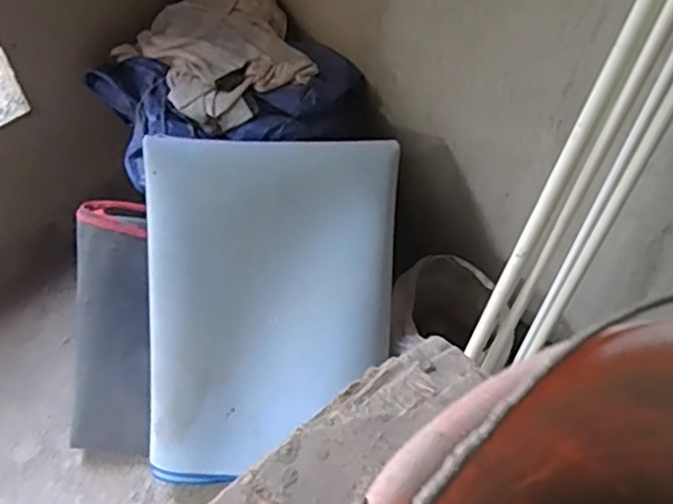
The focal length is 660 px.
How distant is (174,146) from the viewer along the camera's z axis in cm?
111.7

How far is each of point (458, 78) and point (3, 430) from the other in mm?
1147

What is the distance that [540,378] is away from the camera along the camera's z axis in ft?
0.618

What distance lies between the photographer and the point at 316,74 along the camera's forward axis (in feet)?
4.042

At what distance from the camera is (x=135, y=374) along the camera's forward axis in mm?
1313

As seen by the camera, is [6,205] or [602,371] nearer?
[602,371]

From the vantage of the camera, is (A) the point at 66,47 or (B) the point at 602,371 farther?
(A) the point at 66,47

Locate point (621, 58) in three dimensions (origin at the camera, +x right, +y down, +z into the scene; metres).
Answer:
(0.276, -0.188, 0.637)

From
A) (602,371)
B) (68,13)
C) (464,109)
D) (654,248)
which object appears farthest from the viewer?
(68,13)

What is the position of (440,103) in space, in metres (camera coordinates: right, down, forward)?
(0.182, -0.261, 1.149)

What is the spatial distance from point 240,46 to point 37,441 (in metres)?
0.906

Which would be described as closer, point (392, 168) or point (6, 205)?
point (392, 168)

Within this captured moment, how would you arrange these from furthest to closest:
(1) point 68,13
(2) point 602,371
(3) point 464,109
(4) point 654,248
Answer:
(1) point 68,13 > (3) point 464,109 > (4) point 654,248 > (2) point 602,371

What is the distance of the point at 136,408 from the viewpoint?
131.9cm

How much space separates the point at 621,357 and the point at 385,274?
3.195 feet

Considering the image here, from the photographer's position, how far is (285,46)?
1.243 meters

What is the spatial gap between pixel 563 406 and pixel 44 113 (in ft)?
4.556

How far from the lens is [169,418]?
1239 mm

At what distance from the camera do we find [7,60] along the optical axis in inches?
49.52

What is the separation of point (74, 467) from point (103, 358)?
0.235 m

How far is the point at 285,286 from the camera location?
1.202 m

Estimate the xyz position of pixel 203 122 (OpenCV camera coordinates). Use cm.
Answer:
(-24.2, -23.7, 119.7)

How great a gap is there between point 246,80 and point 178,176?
0.759 ft
